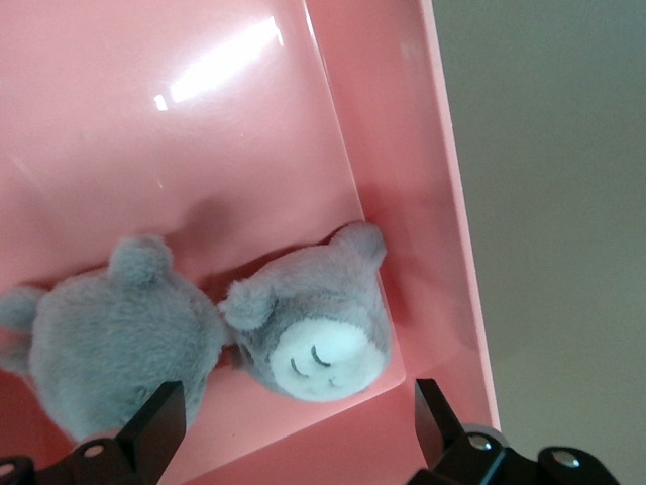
* **axial distance tip to the pale grey plush toy seen at 117,330:** 0.8 centimetres.
* **axial distance tip to the small grey plush toy seen at 308,318:** 1.0 centimetres.
* **axial distance tip to the pink bin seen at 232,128:** 5.4 centimetres.
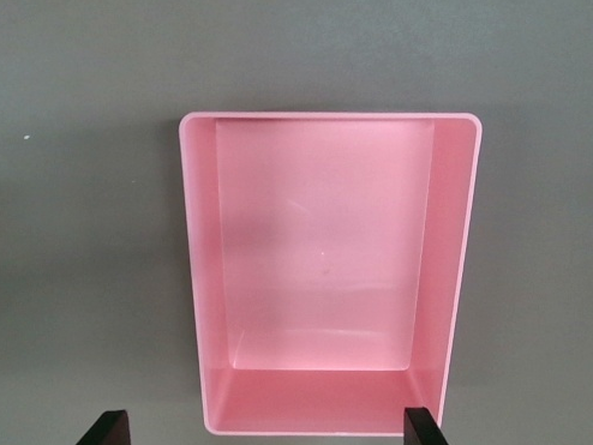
* **axial distance tip to the pink bin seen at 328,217:** 33.8 centimetres.
